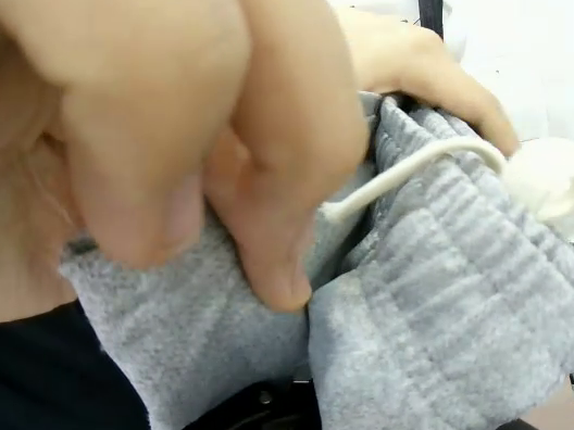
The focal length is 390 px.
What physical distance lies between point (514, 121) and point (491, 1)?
0.529 m

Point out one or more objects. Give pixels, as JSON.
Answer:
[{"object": "white drawstring", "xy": [548, 175]}, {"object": "ribbed waistband", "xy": [449, 306]}]

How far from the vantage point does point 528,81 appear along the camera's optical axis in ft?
4.572

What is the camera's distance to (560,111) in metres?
1.400

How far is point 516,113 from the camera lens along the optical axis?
1.477m

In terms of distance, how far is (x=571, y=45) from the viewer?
49.01 inches

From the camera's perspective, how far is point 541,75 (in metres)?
1.360

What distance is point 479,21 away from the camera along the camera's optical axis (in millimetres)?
1339

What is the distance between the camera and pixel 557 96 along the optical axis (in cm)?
137.7

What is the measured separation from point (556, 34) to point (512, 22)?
20.9 cm

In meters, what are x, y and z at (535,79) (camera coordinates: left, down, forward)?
(-1.063, -0.578, 1.380)

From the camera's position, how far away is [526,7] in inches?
48.91

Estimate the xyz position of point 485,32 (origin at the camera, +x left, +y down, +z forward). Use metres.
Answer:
(-0.817, -0.753, 1.356)
